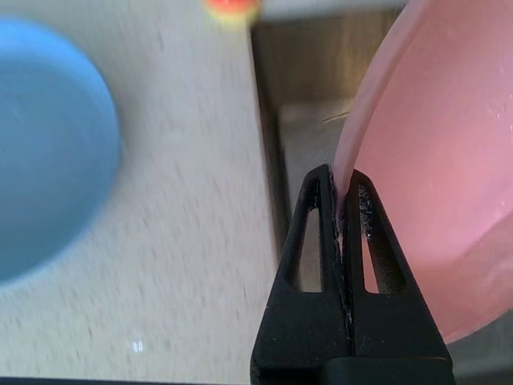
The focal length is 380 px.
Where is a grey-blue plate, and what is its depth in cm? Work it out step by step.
Position in the image: (23, 130)
Opposite edges: (22, 21), (22, 273)
Apparent size = 273 - 21 = 252 px
Physical size: about 19.6 cm
Depth = focal length * physical size / apparent size = 380 * 19.6 / 252 = 29.6 cm
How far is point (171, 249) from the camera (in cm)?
28.5
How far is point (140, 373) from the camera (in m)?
0.271
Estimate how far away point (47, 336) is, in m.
0.272
